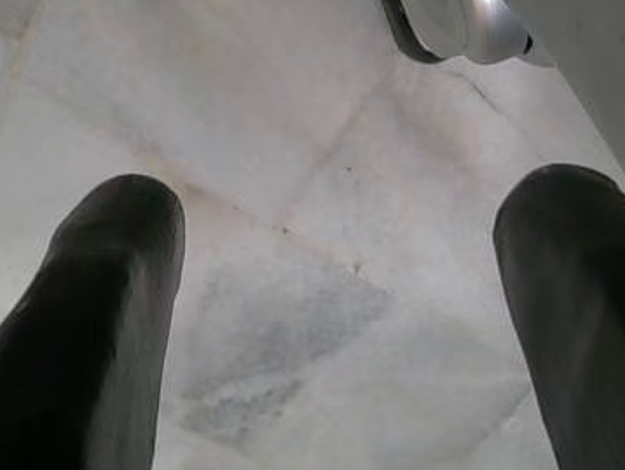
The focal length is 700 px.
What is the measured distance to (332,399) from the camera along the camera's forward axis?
0.705 m

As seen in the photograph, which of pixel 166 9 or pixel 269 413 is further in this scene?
pixel 269 413

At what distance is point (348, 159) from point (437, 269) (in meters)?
0.131

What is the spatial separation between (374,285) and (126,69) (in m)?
0.287

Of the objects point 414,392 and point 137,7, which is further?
point 414,392

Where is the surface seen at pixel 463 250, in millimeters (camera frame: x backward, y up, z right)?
(-625, -14, 132)

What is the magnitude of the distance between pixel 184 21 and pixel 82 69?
0.306ft

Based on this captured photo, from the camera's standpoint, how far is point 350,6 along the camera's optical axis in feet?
1.778

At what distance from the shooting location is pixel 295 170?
1.955ft

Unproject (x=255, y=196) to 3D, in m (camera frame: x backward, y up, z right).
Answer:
(-0.605, 0.033, -0.049)

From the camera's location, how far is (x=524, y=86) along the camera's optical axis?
56.5 centimetres

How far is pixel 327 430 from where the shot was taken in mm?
723

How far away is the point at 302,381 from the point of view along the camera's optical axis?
0.696 meters

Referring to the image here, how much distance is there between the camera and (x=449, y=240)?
2.034 feet

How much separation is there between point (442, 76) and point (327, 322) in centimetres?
25.1

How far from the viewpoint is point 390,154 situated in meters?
0.590

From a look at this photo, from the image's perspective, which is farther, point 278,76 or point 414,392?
point 414,392

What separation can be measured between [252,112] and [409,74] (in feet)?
0.433

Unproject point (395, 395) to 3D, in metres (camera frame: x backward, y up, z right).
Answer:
(-0.701, -0.156, 0.080)

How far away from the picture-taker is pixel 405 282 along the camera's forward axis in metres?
0.640

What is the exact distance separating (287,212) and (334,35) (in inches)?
6.11
